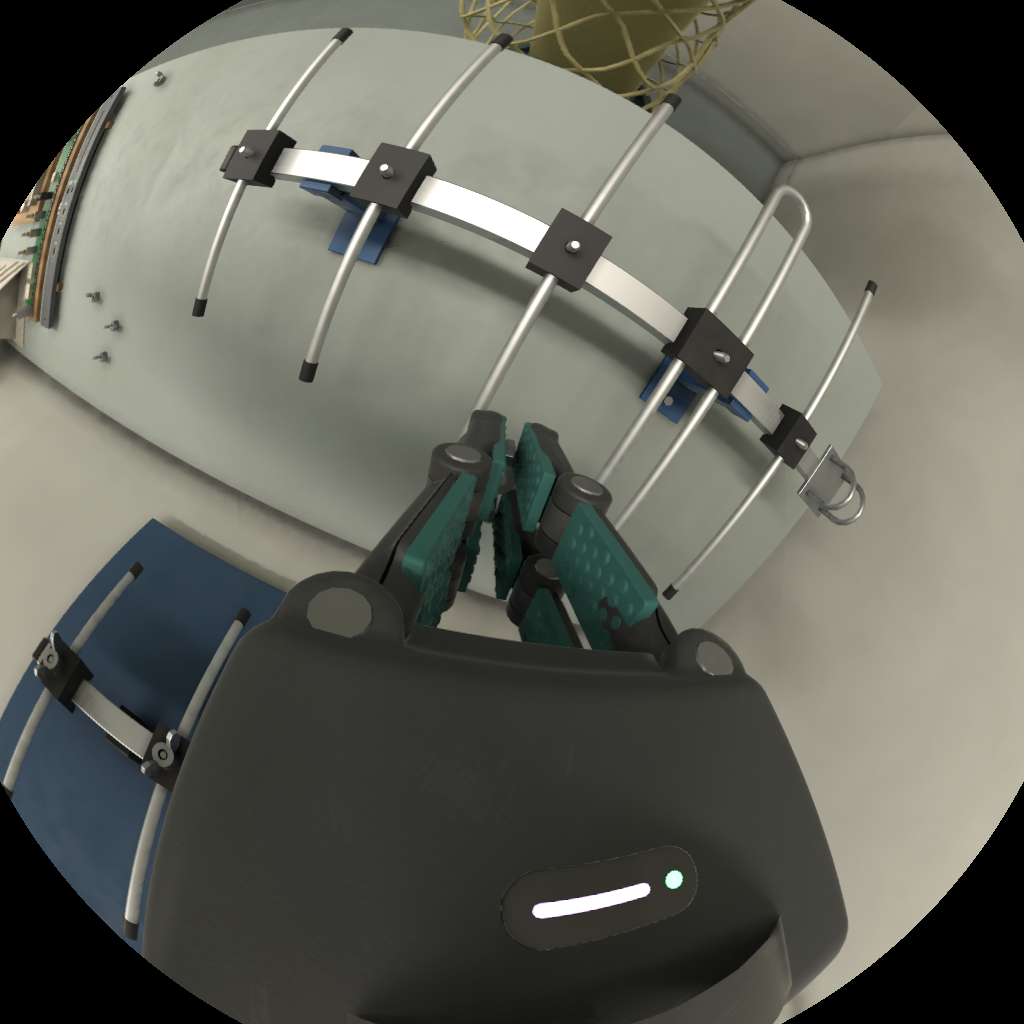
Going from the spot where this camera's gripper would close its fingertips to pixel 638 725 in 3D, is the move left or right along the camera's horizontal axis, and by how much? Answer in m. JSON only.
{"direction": "right", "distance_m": 0.019}

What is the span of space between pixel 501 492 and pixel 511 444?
2.4 cm

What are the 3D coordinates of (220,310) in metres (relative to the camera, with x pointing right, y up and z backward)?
(-0.298, 0.206, -0.224)

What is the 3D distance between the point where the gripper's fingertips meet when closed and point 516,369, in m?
0.20

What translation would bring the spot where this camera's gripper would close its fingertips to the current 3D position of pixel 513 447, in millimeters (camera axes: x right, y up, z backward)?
(5, 17, 4)

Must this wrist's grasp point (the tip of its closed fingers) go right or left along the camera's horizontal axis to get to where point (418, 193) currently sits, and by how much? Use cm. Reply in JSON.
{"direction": "left", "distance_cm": 4.5}

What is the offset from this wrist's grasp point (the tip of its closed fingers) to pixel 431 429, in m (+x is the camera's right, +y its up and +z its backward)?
(-0.070, 0.070, -0.185)

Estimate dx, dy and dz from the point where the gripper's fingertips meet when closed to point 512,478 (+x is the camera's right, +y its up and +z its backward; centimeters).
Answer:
(0.5, 0.7, -1.1)

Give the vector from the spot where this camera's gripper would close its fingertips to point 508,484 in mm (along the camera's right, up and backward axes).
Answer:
(3, 5, -12)

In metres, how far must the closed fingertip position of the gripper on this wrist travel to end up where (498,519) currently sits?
0.02

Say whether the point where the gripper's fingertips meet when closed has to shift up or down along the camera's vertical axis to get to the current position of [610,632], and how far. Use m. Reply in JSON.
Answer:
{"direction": "down", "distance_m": 0.031}

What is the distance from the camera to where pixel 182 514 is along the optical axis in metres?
0.27

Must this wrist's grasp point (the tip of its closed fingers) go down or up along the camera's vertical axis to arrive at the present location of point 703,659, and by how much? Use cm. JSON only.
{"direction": "down", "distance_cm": 3.0}

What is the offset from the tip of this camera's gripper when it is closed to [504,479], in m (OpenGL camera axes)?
(0.002, 0.007, -0.015)

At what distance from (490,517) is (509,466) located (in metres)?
0.02

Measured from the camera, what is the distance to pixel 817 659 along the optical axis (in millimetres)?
341

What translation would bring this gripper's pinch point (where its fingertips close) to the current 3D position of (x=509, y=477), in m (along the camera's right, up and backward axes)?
(0.004, 0.007, -0.011)

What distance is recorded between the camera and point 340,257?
0.22m

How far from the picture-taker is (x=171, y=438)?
0.941 feet
